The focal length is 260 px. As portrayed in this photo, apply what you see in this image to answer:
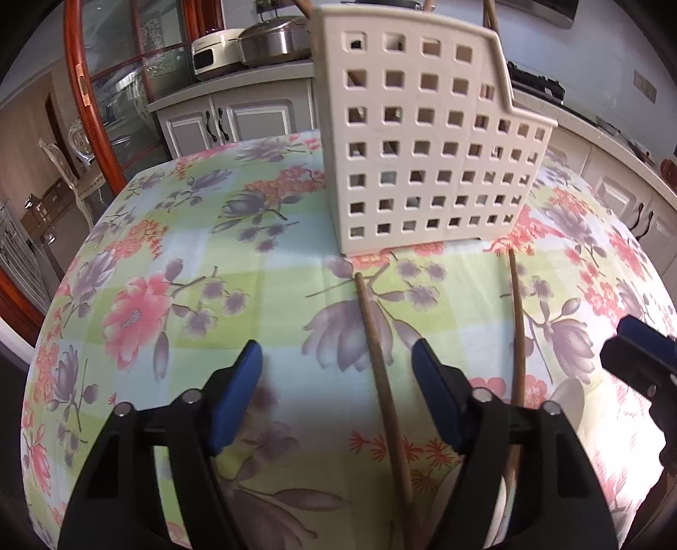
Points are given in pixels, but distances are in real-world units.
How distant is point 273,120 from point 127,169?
838 millimetres

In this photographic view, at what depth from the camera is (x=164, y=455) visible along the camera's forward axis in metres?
0.095

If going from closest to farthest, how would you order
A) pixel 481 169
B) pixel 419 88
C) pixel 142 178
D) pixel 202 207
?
pixel 419 88 < pixel 481 169 < pixel 202 207 < pixel 142 178

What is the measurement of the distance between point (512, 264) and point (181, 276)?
25.1cm

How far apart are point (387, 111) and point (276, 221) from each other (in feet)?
0.432

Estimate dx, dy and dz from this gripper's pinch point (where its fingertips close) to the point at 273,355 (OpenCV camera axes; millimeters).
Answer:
(-34, 7, 4)

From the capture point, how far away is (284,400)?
0.119 meters

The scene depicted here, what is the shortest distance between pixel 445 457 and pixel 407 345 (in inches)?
2.54

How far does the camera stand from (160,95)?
85.4 cm

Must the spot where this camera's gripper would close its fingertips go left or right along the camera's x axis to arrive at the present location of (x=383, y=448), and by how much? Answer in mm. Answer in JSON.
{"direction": "right", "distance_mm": 22}

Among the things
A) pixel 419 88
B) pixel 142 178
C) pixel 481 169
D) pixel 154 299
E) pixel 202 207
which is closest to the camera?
pixel 419 88

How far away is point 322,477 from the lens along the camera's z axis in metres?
0.094

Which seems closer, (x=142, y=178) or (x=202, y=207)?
(x=202, y=207)

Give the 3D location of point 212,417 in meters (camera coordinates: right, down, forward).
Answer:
(-0.039, 0.044, 0.067)

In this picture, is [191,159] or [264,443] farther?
[191,159]

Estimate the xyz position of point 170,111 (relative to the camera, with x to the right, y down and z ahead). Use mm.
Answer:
(-669, -673, 726)

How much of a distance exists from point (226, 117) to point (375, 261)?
85.0 cm

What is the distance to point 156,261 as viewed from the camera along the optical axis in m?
0.188

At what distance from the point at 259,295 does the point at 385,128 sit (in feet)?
0.398

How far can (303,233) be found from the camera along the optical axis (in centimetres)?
19.5

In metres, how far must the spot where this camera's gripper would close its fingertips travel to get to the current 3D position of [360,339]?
0.015

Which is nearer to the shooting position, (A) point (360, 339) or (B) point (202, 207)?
(A) point (360, 339)

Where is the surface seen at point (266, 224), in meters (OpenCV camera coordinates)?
(-0.058, -0.044, 0.206)

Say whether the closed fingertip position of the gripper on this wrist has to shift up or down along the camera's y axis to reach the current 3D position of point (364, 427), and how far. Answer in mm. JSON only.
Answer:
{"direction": "down", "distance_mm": 35}

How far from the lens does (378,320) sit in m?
0.146

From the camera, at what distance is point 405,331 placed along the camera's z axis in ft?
0.460

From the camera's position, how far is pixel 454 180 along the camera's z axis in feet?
0.440
